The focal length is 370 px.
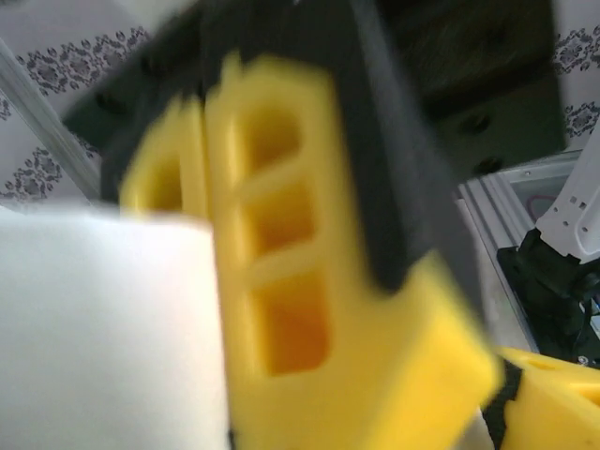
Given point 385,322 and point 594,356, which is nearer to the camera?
point 385,322

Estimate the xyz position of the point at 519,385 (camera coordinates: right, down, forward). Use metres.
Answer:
(0.047, 0.033, 0.076)

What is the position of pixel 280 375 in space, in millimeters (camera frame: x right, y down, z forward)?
(-2, 17, 43)

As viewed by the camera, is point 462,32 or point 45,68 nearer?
point 462,32

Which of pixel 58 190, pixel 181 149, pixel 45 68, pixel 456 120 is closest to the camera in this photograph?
pixel 181 149

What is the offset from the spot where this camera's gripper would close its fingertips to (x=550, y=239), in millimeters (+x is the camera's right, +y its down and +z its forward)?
(299, -21, 332)

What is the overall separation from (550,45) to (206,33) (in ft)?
0.211

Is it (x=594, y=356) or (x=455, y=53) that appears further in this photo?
(x=594, y=356)

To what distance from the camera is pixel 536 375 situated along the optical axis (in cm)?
7.4

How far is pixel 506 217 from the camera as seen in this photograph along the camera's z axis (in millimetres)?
633

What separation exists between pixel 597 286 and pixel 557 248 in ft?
0.187

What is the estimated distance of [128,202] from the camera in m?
0.061

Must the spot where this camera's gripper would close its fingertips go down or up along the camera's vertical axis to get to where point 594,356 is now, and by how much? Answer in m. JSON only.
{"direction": "down", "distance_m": 0.126}

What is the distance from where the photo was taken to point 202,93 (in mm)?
58

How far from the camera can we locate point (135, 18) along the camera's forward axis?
1.791 feet

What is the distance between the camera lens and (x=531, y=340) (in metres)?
0.488

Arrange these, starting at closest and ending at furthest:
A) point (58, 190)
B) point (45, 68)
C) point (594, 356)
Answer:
point (594, 356) < point (45, 68) < point (58, 190)

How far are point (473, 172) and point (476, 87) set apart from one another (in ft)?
0.085

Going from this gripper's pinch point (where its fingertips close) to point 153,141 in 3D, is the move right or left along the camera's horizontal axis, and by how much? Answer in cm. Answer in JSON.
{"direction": "left", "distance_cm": 2.4}

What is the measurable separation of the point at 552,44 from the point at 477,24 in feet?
0.051

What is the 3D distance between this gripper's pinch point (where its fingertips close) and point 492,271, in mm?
568

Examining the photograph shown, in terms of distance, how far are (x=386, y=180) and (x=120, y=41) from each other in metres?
0.668

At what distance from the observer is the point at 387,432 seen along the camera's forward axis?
0.035 m

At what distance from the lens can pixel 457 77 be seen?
7.6 centimetres

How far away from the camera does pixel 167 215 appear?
2.48 inches

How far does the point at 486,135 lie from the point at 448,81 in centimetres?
1.8

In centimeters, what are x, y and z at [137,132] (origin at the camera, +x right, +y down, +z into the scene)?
(-2.8, -1.7, 6.7)
